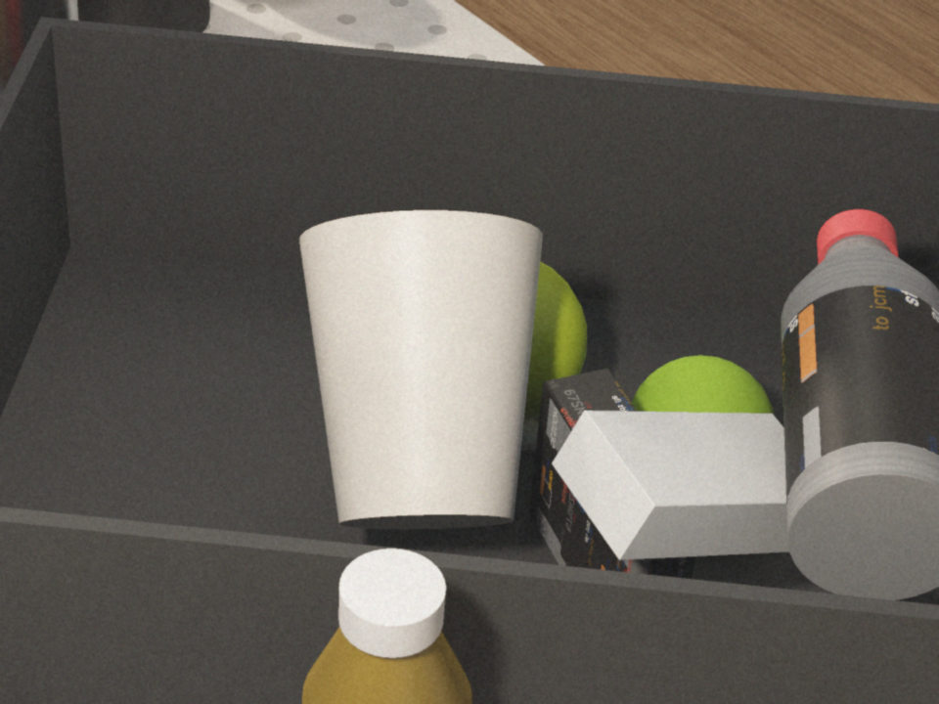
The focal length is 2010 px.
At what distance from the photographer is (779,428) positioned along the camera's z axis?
734 mm

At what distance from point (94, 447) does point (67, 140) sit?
5.91 inches

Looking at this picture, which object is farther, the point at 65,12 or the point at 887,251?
the point at 65,12

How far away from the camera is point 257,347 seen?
2.890ft

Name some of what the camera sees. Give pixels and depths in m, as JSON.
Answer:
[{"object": "block", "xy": [680, 481], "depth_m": 0.674}]

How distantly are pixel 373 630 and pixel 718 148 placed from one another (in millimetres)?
369

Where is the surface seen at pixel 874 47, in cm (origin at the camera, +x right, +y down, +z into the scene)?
(59.2, -44.5, 294.3)

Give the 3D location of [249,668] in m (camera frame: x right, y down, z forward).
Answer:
(-0.072, 0.104, 0.659)

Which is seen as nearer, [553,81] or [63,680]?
[63,680]

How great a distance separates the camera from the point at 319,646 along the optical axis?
2.131 feet

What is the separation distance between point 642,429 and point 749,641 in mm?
92

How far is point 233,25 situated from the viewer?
110.0 centimetres

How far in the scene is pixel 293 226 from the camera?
910mm

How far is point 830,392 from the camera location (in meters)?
0.676

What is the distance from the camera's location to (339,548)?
24.63 inches

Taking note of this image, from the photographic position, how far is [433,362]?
707mm

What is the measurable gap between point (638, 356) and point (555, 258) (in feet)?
0.195

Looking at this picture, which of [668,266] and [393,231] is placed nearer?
[393,231]
